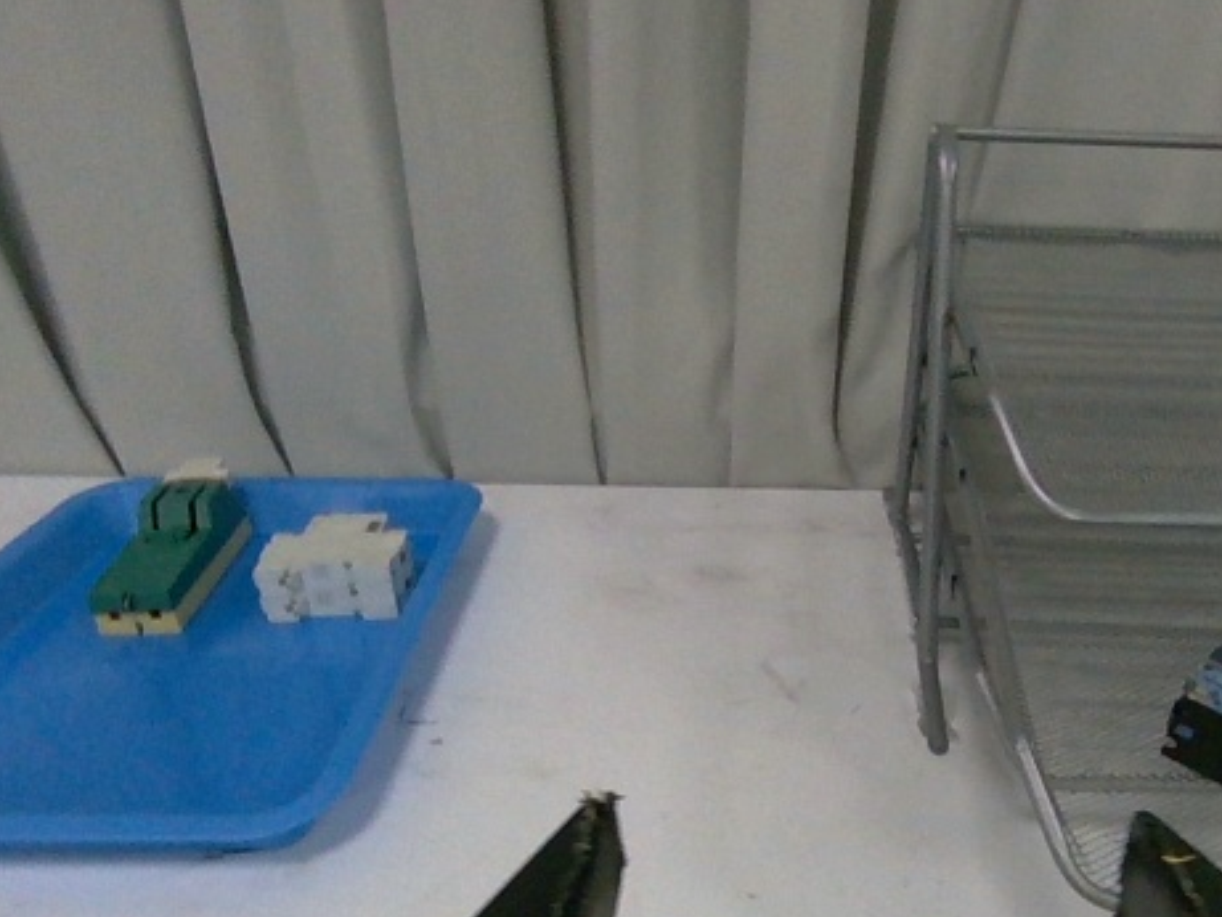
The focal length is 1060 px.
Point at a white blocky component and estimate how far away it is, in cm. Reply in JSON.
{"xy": [335, 571], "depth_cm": 59.3}
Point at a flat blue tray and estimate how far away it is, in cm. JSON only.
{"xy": [70, 727], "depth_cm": 52.0}
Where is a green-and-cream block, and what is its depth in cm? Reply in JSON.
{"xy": [168, 557], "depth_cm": 60.6}
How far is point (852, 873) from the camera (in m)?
0.44
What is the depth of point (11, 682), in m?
0.55
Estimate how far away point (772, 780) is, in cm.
49.2
